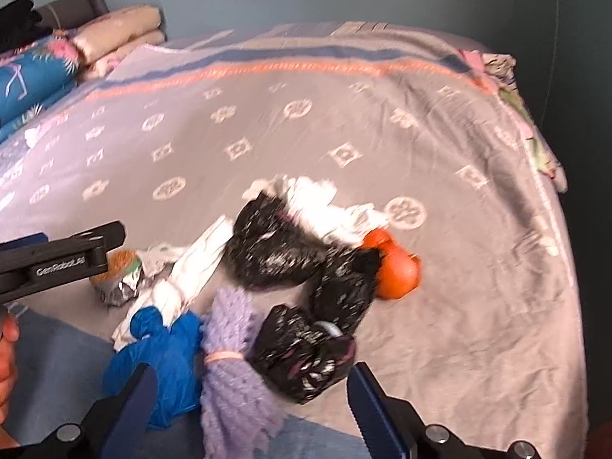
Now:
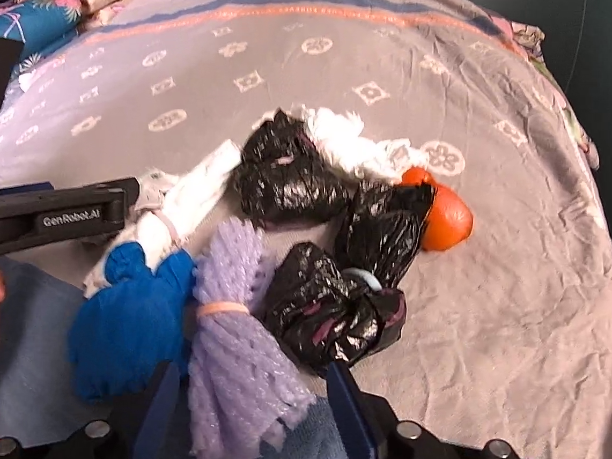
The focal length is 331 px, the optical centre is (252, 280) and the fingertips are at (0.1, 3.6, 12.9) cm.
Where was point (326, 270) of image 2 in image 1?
[297, 325]
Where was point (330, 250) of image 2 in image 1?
[305, 306]
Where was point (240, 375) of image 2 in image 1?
[236, 402]
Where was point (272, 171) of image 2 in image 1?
[257, 246]
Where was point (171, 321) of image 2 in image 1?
[186, 367]
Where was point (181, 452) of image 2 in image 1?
out of view
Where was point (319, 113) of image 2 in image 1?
[298, 183]
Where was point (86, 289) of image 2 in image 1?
[115, 342]
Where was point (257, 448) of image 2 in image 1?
[251, 453]
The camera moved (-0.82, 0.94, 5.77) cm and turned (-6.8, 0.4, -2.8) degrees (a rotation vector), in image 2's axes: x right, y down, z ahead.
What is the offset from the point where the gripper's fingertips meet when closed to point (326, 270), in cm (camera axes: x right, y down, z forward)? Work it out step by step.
Same point in image 1: (297, 325)
Lens distortion: small
Without the rotation = (297, 325) rotated by (6.8, -0.4, 2.8) degrees = (293, 287)
Disparity in x = 293 - 326 = -33 px
Pixels from centre = 293 - 252 = 41 px
Depth = (focal length * move right - pixels from centre * move ahead) / disparity = (331 * (-0.82) - 41 * 5.77) / (-33) = (-271.42 - 236.57) / (-33) = -507.99 / (-33) = 15.4 cm
Right of the camera = (x - centre x) * depth / focal length = (326 - 252) * 15.4 / 331 = 3.4 cm
Down from the camera = (y - centre y) * depth / focal length = (270 - 280) * 15.4 / 331 = -0.5 cm
From the fingertips = (right, down, depth) - fingertips = (3.4, -0.5, 15.4) - (0.1, 3.6, 12.9) = (3.3, -4.1, 2.5) cm
Would the fingertips close on that exact spot? no
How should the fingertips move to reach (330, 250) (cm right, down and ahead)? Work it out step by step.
Same point in image 1: (305, 306)
Lens distortion: small
Without the rotation = (305, 306) rotated by (6.8, -0.4, 2.8) degrees = (302, 269)
Disparity in x = 302 - 330 = -28 px
Pixels from centre = 302 - 252 = 50 px
Depth = (focal length * move right - pixels from centre * move ahead) / disparity = (331 * (-0.82) - 50 * 5.77) / (-28) = (-271.42 - 288.5) / (-28) = -559.92 / (-28) = 20.0 cm
Right of the camera = (x - centre x) * depth / focal length = (330 - 252) * 20.0 / 331 = 4.7 cm
Down from the camera = (y - centre y) * depth / focal length = (250 - 280) * 20.0 / 331 = -1.8 cm
From the fingertips = (right, down, depth) - fingertips = (4.7, -1.8, 20.0) - (0.1, 3.6, 12.9) = (4.6, -5.4, 7.1) cm
Would the fingertips close on that exact spot? no
